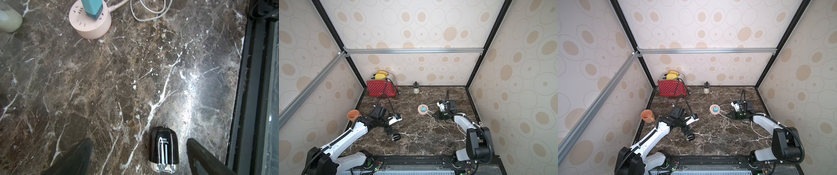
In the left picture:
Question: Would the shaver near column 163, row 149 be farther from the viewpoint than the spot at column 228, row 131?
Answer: No

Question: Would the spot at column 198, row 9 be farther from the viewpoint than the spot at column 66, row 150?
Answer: Yes

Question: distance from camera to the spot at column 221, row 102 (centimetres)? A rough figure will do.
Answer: Approximately 21 cm

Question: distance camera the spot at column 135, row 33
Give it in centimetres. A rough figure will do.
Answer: Approximately 26 cm

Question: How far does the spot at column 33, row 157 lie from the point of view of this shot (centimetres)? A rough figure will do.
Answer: Approximately 21 cm

